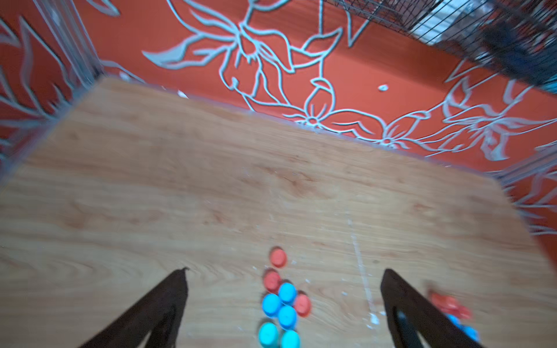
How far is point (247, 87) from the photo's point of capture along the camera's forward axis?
44.7 cm

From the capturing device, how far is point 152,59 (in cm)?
41.1

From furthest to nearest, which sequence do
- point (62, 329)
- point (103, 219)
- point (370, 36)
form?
point (370, 36)
point (103, 219)
point (62, 329)

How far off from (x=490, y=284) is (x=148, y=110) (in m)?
0.778

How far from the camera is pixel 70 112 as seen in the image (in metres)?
0.357

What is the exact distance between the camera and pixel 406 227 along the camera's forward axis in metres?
0.417

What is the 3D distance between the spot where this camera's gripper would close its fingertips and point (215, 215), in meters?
0.256

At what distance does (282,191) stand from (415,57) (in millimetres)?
364

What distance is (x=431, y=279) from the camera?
0.368 metres

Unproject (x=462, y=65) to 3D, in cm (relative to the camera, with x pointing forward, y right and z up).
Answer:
(39.8, 36.9, 19.6)

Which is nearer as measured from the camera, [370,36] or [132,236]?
[132,236]

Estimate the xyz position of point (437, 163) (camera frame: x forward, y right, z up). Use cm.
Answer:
(58.0, 46.3, 1.4)

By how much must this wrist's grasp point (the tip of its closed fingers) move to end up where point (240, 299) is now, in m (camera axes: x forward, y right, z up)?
(0.179, -0.058, -0.122)

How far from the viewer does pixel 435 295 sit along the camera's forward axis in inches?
13.55

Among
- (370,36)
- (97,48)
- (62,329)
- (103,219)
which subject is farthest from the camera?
(97,48)

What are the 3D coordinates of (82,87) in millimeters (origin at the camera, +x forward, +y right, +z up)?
(403, -413, 156)

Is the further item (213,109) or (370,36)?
(213,109)

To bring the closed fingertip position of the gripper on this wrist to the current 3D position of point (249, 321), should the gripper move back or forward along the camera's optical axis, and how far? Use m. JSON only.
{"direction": "forward", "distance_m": 0.168}

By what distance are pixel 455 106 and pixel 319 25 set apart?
1.228ft

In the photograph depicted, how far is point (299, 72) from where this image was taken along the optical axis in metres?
0.419

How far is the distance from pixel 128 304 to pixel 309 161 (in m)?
0.371

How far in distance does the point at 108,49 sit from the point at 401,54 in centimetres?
59.3

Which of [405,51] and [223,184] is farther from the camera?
[405,51]

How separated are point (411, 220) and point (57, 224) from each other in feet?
2.020

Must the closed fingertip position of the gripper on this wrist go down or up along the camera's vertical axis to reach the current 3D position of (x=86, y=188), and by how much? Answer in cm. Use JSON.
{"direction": "up", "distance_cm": 2.2}

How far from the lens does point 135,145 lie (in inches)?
13.95

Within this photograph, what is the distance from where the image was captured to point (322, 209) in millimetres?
386
